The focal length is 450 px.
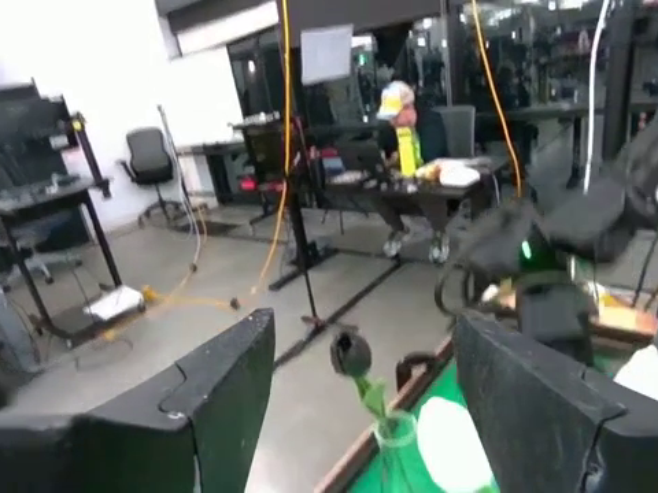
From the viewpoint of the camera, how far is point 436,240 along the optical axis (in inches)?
123.69

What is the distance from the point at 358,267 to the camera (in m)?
3.291

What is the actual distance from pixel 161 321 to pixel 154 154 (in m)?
2.766

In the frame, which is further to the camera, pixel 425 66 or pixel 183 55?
pixel 183 55

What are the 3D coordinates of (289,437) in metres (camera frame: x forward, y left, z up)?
(1.839, 0.163, -0.800)

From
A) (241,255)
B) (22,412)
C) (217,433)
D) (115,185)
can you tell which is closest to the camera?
(217,433)

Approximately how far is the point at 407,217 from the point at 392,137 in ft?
2.805

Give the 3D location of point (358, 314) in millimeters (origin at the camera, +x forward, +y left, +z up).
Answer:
(2674, -178, -410)

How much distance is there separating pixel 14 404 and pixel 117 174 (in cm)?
309.6

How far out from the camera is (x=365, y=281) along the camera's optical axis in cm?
305.6

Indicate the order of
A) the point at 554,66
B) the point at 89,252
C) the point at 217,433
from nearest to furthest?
the point at 217,433 < the point at 554,66 < the point at 89,252

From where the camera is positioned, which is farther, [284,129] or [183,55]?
[183,55]

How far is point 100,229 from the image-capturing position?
311.0cm

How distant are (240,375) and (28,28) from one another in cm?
537.4

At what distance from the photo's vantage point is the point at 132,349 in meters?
2.720

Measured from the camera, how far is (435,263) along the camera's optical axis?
10.216ft

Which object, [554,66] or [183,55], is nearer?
[554,66]

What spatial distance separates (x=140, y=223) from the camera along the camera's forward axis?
17.296 feet

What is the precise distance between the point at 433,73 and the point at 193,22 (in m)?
2.549

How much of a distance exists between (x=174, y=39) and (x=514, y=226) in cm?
513.0

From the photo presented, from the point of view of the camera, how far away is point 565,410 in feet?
0.240

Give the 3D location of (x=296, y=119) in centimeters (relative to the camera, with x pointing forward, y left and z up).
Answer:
(240.3, 17.4, 68.4)

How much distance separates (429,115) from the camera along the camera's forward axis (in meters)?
3.043
